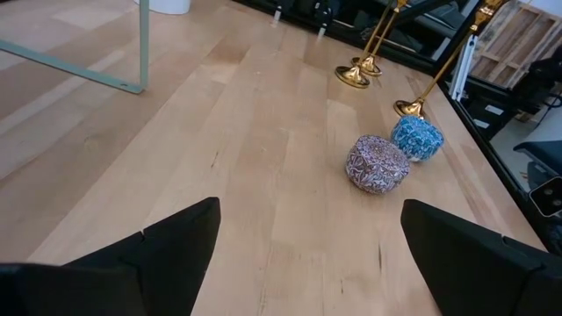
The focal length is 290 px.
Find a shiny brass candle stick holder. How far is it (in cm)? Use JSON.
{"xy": [407, 108], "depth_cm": 49.1}
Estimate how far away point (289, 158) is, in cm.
31.1
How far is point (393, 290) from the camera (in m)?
0.232
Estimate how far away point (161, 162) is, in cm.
25.1
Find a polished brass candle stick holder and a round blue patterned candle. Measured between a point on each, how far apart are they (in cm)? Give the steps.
Polished brass candle stick holder: at (348, 74), depth ≈ 51.8 cm
Round blue patterned candle: at (416, 136), depth ≈ 36.6 cm
Gap in the image plane ≈ 13.8 cm
Depth gap = 51.8 − 36.6 = 15.2 cm
Straight-line distance = √(gap in the image plane² + depth gap²) = √(13.8² + 15.2²) = 20.5 cm
